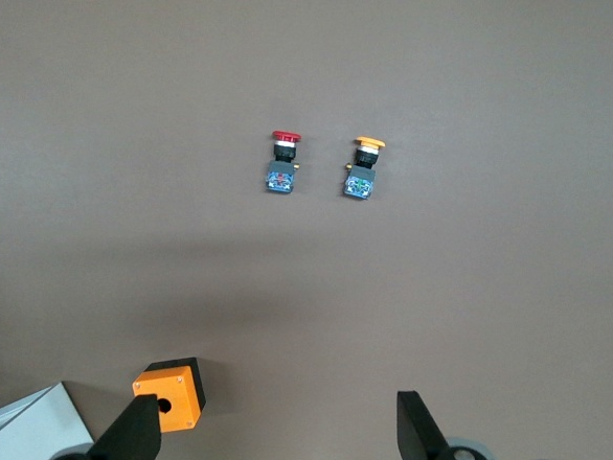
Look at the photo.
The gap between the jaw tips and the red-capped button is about 41.3 centimeters.
